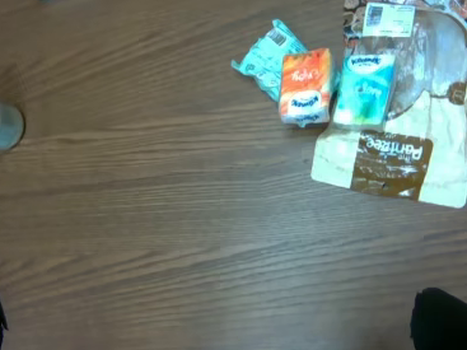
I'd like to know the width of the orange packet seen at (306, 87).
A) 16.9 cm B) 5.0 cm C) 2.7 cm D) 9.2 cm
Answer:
B) 5.0 cm
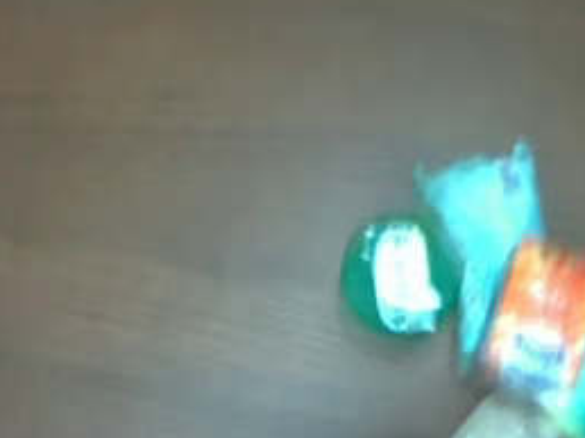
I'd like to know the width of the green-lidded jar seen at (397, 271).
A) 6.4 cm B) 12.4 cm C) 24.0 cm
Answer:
A) 6.4 cm
